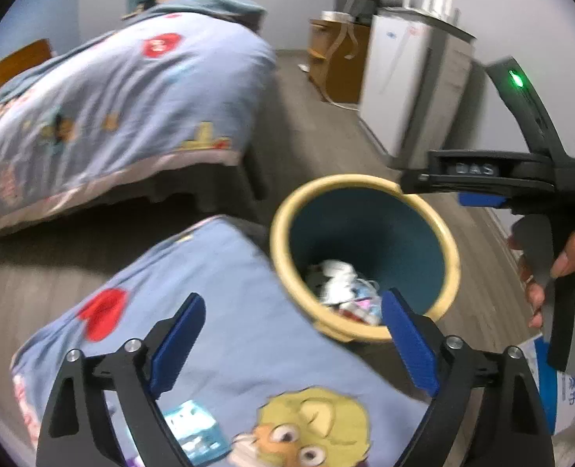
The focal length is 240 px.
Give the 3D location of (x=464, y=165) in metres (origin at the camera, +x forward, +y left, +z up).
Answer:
(0.110, -0.103, 0.039)

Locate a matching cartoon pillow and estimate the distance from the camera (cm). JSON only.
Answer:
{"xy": [216, 315], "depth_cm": 26.1}

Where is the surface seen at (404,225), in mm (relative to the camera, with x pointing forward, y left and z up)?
(381, -199, 13)

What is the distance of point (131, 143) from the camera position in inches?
12.91

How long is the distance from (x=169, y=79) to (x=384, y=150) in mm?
806

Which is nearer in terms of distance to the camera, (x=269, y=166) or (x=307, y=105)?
(x=269, y=166)

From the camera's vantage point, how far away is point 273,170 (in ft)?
2.644

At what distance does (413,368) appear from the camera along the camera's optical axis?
7.0 cm

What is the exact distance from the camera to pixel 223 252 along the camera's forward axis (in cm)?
31.1

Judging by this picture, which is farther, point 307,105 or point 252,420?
point 307,105

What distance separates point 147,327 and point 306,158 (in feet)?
2.508

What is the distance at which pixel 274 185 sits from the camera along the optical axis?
75.8 cm

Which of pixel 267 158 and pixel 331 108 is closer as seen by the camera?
pixel 267 158

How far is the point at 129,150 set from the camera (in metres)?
0.329

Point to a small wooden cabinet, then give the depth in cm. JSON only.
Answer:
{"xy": [334, 60], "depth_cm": 101.8}

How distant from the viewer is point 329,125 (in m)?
1.043

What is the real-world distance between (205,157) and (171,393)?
29.5 centimetres

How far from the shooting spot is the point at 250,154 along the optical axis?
1.599 ft

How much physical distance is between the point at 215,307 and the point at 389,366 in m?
0.392
